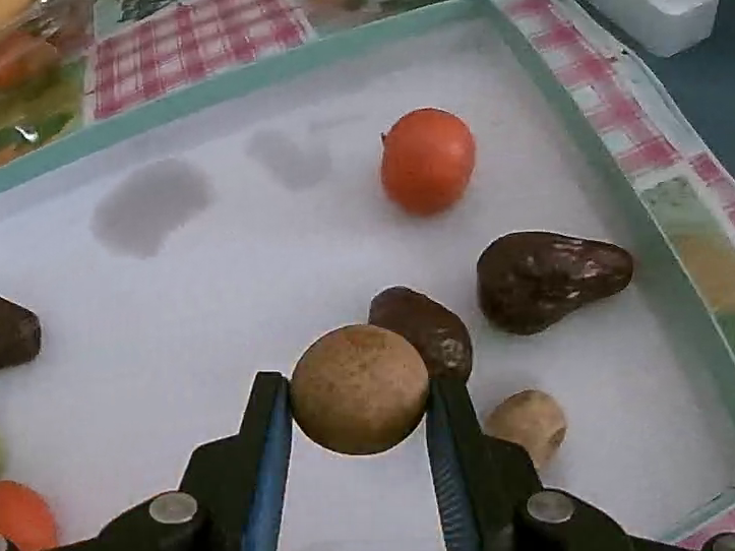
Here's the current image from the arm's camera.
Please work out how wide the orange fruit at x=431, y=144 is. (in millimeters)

It measures about 33 mm.

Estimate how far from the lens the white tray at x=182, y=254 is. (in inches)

Approximately 9.9 in.

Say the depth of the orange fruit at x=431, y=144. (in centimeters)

Depth: 21.7 cm.

